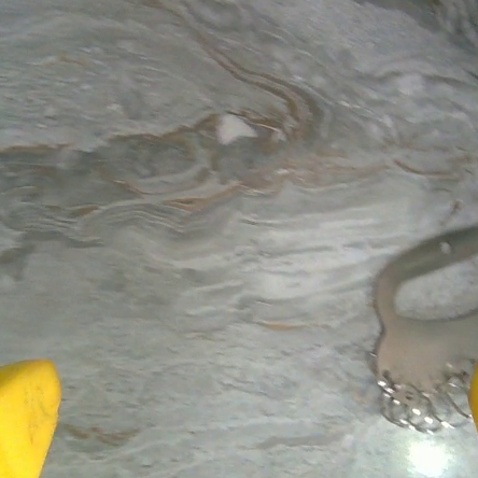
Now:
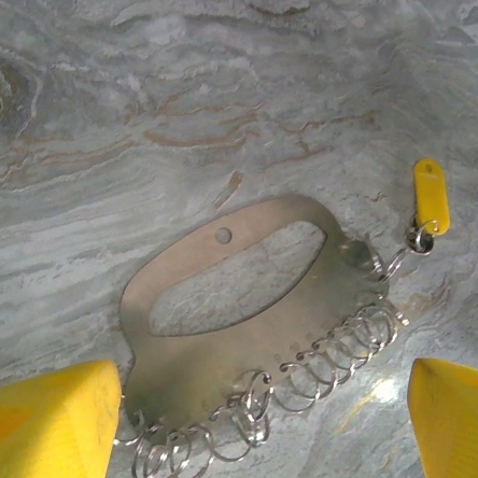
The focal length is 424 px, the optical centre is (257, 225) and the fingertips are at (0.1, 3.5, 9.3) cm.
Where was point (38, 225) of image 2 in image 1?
[324, 217]
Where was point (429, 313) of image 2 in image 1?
out of view
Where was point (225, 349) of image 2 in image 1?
[446, 337]
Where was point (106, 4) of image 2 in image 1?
[372, 61]
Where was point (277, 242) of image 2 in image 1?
out of view
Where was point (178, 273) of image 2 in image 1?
[414, 271]
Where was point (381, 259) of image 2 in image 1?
out of view
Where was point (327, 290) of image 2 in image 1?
out of view
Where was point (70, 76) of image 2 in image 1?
[347, 111]
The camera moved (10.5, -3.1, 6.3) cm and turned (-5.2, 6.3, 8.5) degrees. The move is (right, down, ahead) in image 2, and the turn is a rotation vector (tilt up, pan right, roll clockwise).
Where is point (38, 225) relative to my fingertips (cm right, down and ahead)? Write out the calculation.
Same point in image 1: (324, 217)
Lens distortion: small
Corrected for the turn = (324, 217) rotated by (5.2, -6.3, -8.5) degrees = (273, 172)
Parallax in x = 273 - 38 = 235 px
Pixels from centre = 273 - 257 = 16 px
Depth = (focal length * move right - pixels from centre * move ahead) / parallax = (424 * 10.5 - 16 * 6.3) / 235 = (4452 - 100.8) / 235 = 4351.2 / 235 = 18.5 cm
Right of the camera = (x - centre x) * depth / focal length = (38 - 257) * 18.5 / 424 = -9.6 cm
Down from the camera = (y - centre y) * depth / focal length = (225 - 225) * 18.5 / 424 = 0.0 cm
Offset = (right, down, depth) - fingertips = (-9.6, 0.0, 18.5) - (0.1, 3.5, 9.3) = (-9.7, -3.5, 9.2) cm
Between the fingers? no
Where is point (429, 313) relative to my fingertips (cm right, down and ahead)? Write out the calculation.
Same point in image 1: out of view, so can't triangulate
Depth ~ 24.4 cm
Right of the camera = (x - centre x) * depth / focal length = (429 - 257) * 24.4 / 424 = 9.9 cm
Down from the camera = (y - centre y) * depth / focal length = (313 - 225) * 24.4 / 424 = 5.1 cm
Offset = (right, down, depth) - fingertips = (9.9, 5.1, 24.4) - (0.1, 3.5, 9.3) = (9.8, 1.6, 15.1) cm
Between the fingers? no
